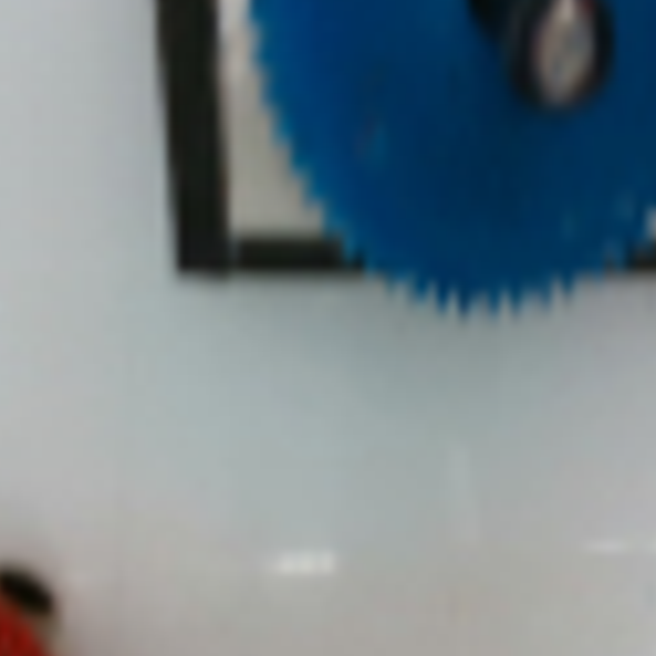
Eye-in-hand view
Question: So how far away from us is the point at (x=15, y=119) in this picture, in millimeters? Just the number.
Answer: 329

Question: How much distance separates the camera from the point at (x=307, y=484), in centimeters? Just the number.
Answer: 36.6

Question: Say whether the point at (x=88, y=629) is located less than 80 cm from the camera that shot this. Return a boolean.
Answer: true

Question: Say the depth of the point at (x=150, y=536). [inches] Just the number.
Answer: 14.9

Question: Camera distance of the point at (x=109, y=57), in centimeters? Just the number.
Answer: 31.6

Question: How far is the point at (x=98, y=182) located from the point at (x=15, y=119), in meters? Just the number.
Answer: 0.048

